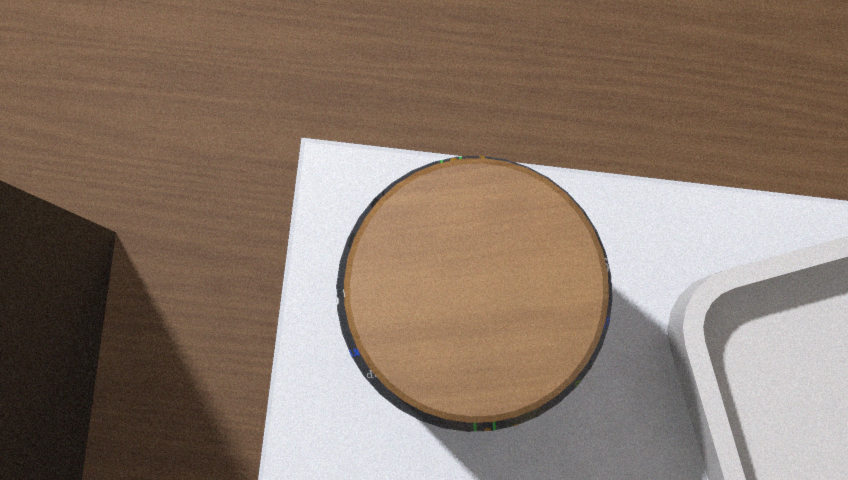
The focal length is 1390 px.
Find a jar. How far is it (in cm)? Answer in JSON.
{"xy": [474, 293], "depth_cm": 42.8}
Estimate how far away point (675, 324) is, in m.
0.541
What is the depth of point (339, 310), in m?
0.447
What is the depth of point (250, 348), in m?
1.339
